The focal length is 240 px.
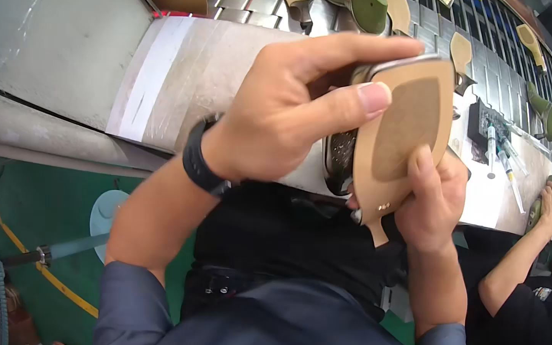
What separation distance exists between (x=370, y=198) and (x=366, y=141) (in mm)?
59

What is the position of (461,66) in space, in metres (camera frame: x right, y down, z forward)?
(0.440, -0.261, 0.395)

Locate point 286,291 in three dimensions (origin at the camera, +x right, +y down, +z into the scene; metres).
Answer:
(0.013, 0.189, 0.343)

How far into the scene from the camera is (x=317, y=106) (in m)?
0.118

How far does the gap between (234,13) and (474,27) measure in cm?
71.0

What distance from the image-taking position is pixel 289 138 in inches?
4.90

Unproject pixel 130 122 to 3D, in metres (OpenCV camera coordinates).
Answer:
(-0.247, -0.081, 0.337)

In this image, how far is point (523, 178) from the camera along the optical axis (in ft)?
1.147

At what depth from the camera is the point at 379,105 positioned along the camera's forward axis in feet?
0.378

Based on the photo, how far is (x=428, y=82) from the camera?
11.7cm

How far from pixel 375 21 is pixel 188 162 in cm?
36.7

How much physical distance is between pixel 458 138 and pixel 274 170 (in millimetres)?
404

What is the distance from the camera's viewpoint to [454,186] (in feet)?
0.498

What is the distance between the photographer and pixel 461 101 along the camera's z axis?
37.7cm

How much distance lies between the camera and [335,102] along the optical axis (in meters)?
0.116

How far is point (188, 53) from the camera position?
0.347 meters

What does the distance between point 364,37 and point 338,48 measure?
17mm
